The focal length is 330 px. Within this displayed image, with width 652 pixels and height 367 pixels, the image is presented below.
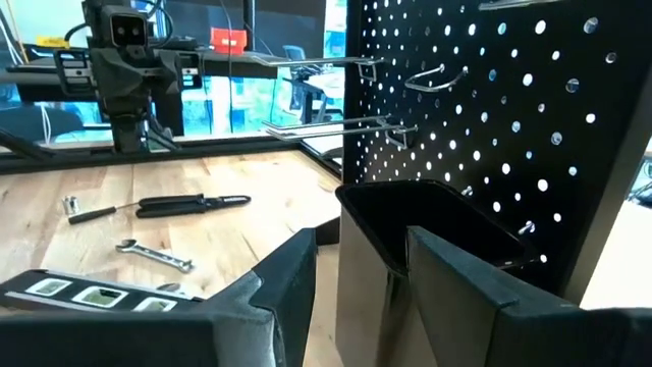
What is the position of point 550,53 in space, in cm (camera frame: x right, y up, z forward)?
(10.8, 6.5, 16.2)

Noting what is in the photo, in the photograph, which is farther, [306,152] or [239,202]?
[306,152]

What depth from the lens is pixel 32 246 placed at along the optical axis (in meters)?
0.391

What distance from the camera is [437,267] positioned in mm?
80

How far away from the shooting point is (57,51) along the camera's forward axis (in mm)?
406

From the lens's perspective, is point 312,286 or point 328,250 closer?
point 312,286

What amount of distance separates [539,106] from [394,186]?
97 millimetres

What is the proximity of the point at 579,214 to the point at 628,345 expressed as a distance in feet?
0.480

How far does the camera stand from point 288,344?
69 mm

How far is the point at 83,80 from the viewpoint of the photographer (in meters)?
0.432

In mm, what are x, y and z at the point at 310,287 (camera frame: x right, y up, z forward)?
(-6, -29, 93)

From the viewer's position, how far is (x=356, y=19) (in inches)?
14.19

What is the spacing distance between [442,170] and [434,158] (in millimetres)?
13

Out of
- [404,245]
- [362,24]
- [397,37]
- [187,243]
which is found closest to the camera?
[404,245]

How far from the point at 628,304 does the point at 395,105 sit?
365mm

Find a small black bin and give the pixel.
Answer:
(438,229)

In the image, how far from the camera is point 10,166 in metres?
0.575

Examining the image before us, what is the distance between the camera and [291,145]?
0.825 m
